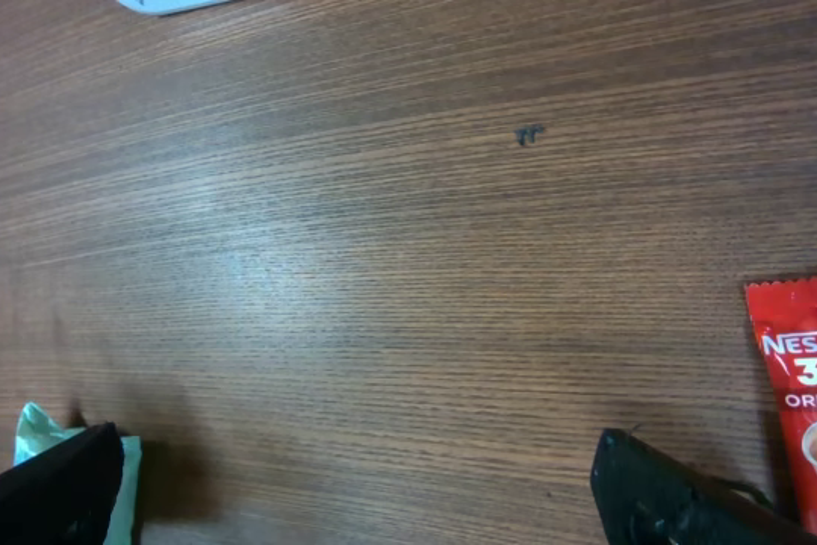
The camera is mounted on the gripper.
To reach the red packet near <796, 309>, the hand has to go right.
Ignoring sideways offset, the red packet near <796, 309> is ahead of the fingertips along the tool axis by 7 cm.
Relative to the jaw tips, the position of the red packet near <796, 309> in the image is higher.
